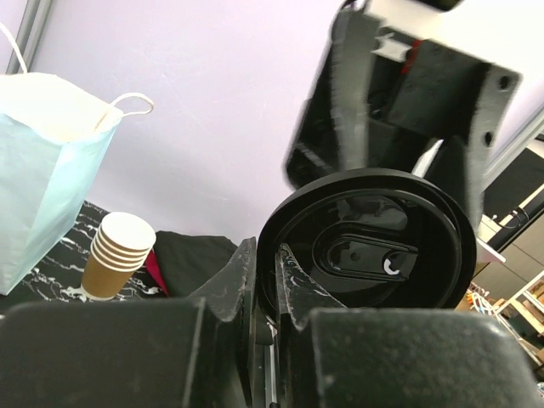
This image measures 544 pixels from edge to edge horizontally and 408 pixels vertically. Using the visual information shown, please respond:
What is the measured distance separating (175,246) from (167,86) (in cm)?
35.0

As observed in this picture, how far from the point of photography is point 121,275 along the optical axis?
54.2 cm

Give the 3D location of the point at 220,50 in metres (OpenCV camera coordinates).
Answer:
(-0.112, -0.333, 0.700)

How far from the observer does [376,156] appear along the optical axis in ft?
0.697

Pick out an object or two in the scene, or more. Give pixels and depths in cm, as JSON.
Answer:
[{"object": "black plastic lid", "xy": [365, 243], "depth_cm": 13.5}]

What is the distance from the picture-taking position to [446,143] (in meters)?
0.198

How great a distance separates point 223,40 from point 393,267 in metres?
0.686

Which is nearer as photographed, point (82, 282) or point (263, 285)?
point (263, 285)

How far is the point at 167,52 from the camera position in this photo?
0.696 m

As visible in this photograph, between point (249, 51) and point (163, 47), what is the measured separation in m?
0.180

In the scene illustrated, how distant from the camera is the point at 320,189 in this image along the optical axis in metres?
0.117

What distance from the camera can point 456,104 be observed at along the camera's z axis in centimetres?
19.9

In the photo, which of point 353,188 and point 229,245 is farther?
point 229,245

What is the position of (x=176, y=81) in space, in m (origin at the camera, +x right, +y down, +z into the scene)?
(-0.211, -0.275, 0.720)

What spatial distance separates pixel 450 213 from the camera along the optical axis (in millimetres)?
120

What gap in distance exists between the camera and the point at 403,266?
13.9cm

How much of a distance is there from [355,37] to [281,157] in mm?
639

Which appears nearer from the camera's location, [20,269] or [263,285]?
[263,285]
